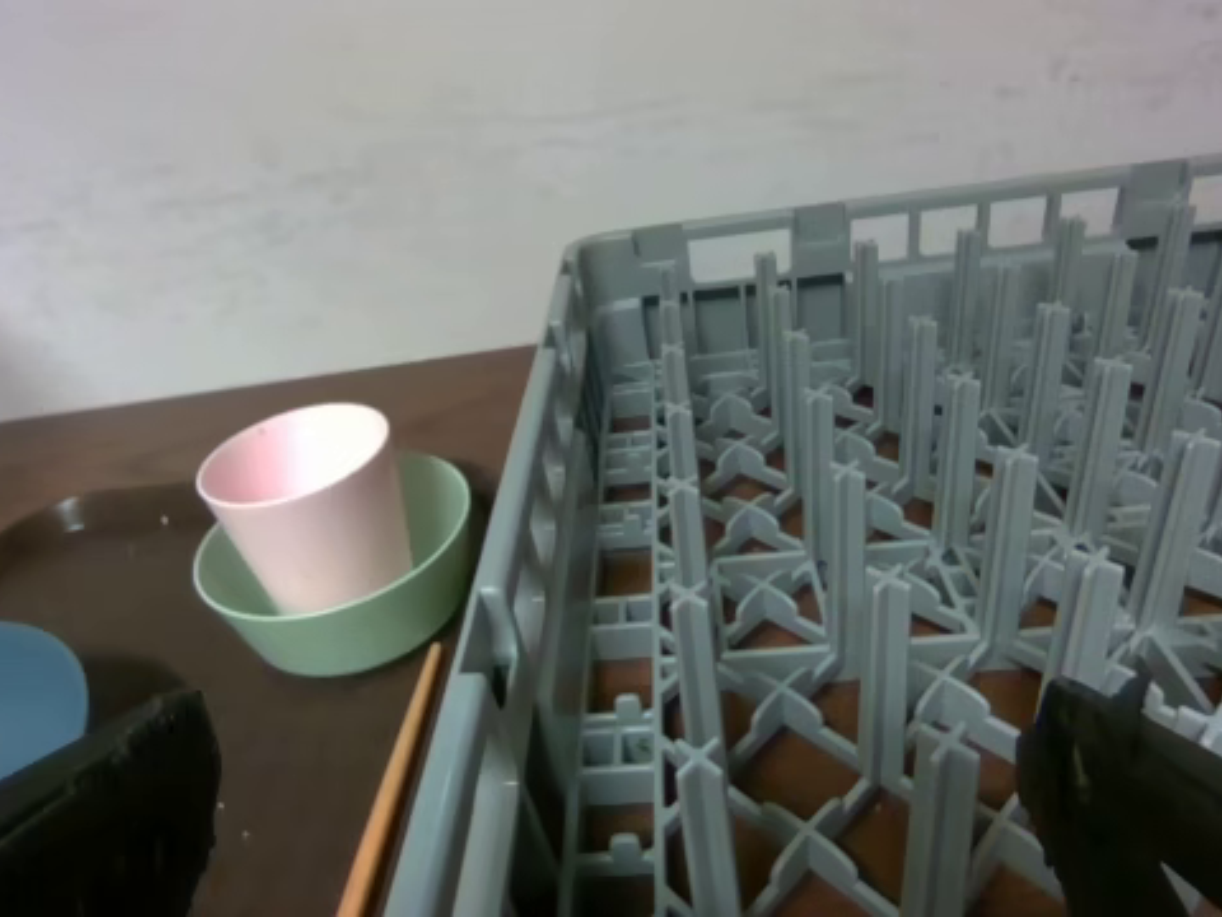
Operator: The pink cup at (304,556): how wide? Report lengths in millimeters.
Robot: 65 mm
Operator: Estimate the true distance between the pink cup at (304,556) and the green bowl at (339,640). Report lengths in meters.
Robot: 0.04 m
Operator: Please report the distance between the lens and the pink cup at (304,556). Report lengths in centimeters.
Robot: 31 cm
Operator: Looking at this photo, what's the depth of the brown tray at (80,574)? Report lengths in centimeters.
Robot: 44 cm
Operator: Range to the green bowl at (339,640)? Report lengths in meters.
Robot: 0.32 m
